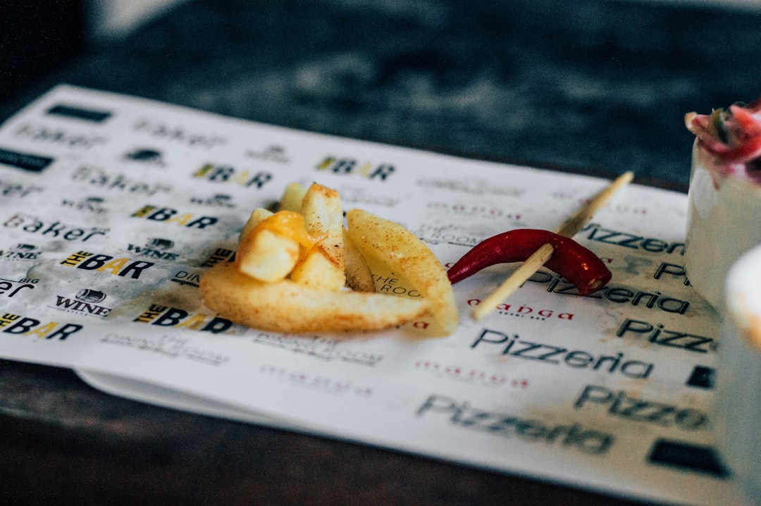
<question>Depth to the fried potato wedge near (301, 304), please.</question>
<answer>17.8 in.</answer>
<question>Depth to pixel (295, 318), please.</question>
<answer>17.9 in.</answer>
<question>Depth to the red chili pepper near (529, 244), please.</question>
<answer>19.9 in.</answer>
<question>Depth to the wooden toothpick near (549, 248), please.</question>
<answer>19.7 in.</answer>
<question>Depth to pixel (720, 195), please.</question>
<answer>18.0 in.</answer>
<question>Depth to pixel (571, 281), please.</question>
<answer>19.6 in.</answer>
